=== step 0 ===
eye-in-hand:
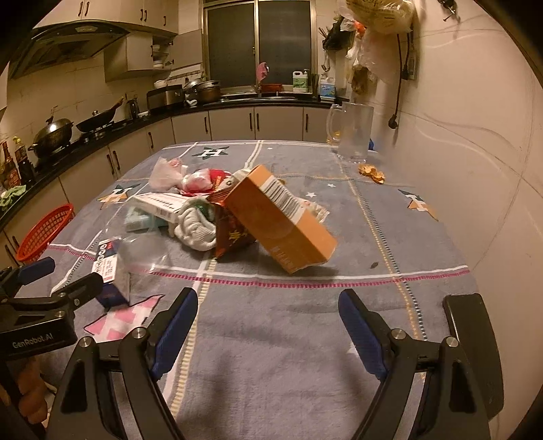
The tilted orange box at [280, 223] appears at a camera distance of 0.173 m.
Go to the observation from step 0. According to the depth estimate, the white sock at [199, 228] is 0.212 m from the camera.
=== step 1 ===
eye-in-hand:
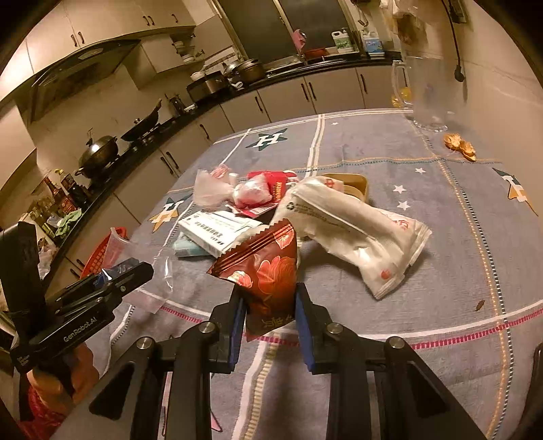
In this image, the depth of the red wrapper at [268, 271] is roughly 0.101 m.
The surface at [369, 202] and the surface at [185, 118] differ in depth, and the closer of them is the surface at [369, 202].
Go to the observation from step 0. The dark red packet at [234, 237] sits 0.205 m from the camera.
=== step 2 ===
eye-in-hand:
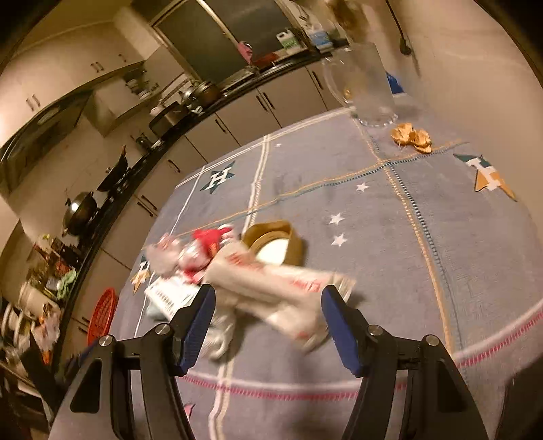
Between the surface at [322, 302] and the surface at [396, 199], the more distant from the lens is the surface at [396, 199].
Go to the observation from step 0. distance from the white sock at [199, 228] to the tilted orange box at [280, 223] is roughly 0.092 m
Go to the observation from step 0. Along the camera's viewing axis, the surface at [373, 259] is 0.216 m out.
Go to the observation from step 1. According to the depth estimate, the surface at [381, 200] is 0.209 m from the camera.
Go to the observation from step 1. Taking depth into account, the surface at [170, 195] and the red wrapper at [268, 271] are 0.409 m apart.
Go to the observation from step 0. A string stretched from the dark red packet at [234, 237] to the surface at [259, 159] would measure 0.309 m.
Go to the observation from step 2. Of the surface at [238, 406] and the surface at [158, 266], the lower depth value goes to the surface at [238, 406].
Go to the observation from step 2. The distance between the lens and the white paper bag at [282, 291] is 0.147 m.
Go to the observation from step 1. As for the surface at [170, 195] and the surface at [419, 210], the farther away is the surface at [170, 195].
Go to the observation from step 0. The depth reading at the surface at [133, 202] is 0.262 m.
